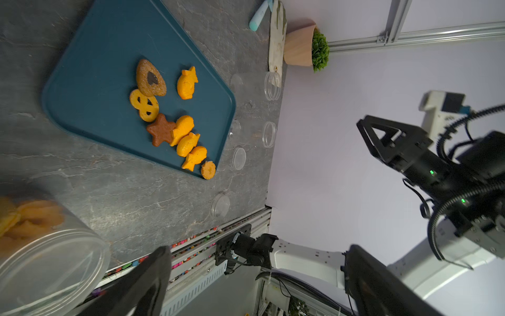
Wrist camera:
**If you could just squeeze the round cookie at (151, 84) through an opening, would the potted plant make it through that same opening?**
no

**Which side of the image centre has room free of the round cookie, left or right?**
right

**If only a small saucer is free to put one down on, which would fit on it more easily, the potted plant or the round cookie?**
the round cookie

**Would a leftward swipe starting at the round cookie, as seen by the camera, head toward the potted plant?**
no

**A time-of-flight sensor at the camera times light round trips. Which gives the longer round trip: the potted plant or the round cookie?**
the potted plant

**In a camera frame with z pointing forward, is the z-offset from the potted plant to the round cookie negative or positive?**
negative

